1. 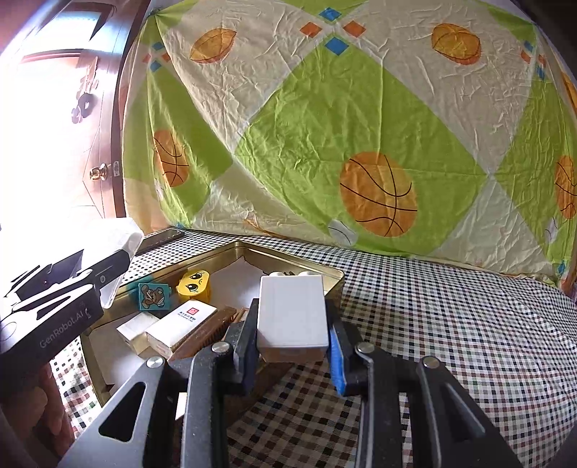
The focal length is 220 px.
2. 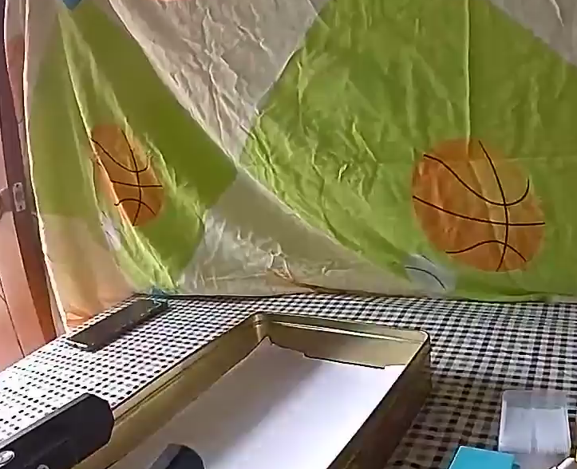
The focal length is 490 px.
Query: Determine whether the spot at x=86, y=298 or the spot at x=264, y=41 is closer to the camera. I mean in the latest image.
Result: the spot at x=264, y=41
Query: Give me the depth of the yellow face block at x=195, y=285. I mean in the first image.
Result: 256mm
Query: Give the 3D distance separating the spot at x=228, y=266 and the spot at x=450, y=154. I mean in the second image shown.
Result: 356mm
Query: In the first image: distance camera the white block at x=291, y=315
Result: 97mm
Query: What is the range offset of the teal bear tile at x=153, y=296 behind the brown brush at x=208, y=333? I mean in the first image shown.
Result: 31mm
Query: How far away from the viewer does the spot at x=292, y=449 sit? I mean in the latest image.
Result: 351mm
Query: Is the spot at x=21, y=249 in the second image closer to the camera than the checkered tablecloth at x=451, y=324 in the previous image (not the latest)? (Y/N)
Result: N
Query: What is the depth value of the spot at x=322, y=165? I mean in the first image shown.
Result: 396mm
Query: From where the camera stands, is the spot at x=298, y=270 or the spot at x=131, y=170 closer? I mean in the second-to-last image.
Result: the spot at x=298, y=270
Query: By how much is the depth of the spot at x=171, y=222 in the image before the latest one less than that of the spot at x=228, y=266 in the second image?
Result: 140mm
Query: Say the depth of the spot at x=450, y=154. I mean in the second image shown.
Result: 531mm
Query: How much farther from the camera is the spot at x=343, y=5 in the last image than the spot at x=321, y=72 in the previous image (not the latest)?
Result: 218mm
